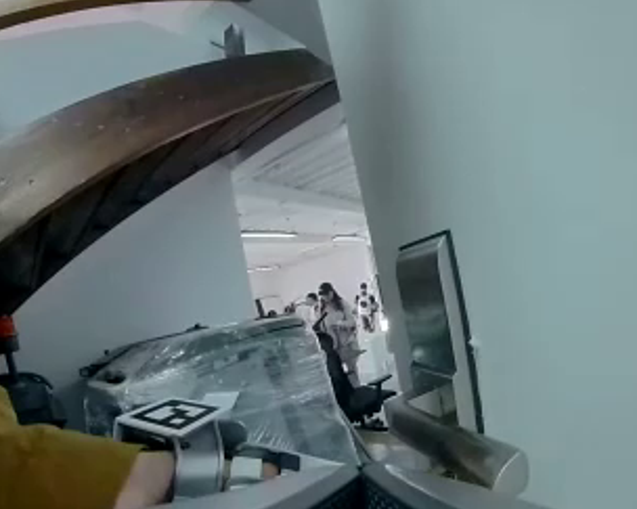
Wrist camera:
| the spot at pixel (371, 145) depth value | 0.300 metres. |
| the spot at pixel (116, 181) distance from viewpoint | 1.154 metres. |
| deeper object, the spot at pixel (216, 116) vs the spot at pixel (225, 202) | The spot at pixel (225, 202). |
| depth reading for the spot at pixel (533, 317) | 0.142 metres. |
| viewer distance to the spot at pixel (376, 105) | 0.282 metres. |
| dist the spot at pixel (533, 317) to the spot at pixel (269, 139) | 2.481 metres. |
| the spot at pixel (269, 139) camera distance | 2.404 metres. |
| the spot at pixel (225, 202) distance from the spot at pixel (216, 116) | 1.555 metres. |
